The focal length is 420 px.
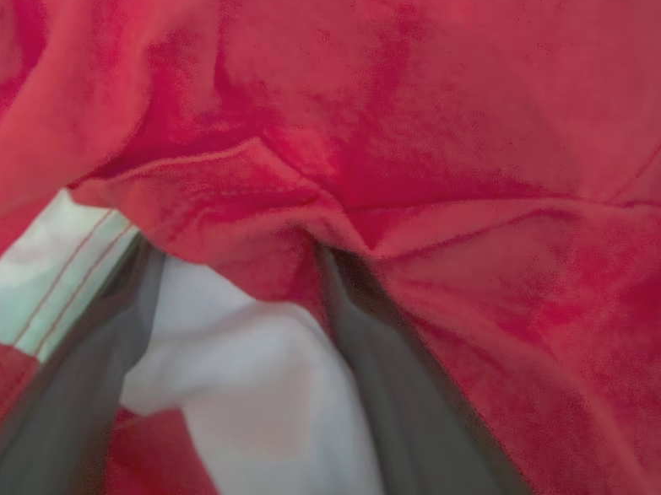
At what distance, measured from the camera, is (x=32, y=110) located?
2.92 inches

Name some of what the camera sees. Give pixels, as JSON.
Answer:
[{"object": "clothing", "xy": [392, 72]}]

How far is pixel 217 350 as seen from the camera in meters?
0.087

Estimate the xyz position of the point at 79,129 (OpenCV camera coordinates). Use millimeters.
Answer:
(-54, -25, 79)

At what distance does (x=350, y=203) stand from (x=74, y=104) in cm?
6.5

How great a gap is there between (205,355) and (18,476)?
0.134 feet

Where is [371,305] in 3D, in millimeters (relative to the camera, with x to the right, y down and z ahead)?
(7, 11, 81)

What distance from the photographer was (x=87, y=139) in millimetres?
80

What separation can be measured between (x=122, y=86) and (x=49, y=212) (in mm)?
33

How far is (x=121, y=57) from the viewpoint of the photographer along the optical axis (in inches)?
3.13

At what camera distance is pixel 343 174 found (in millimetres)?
95

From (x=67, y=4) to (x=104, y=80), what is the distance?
0.054 feet

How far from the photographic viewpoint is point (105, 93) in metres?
0.080

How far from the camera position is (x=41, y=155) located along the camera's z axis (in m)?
0.077

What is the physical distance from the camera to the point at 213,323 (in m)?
0.090
